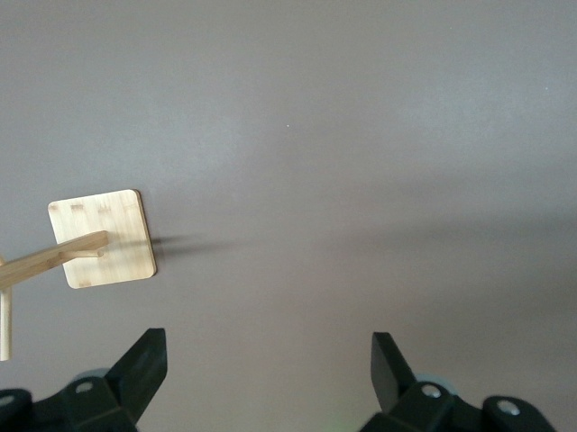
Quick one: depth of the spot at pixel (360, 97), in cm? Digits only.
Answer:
57.7
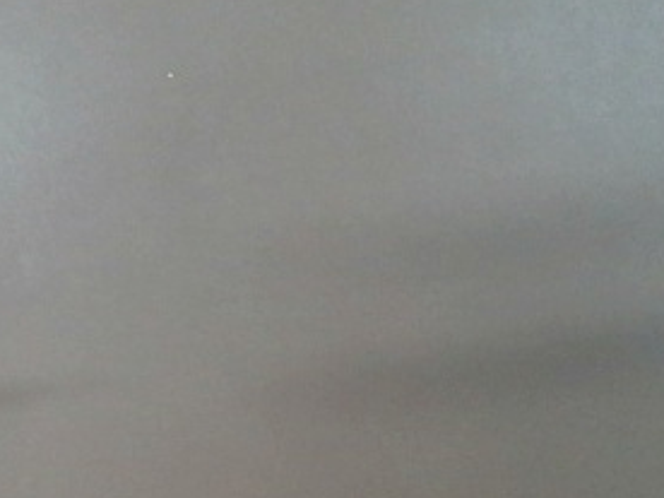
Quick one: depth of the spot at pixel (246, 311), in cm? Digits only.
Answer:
60.5
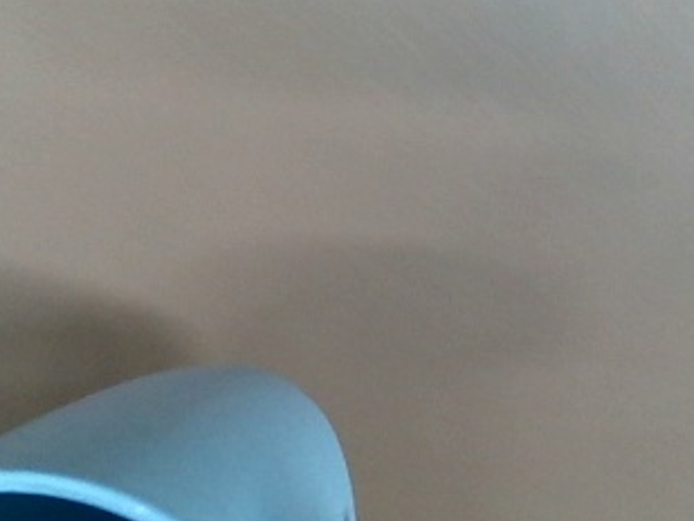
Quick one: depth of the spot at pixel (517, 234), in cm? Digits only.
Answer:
25.9
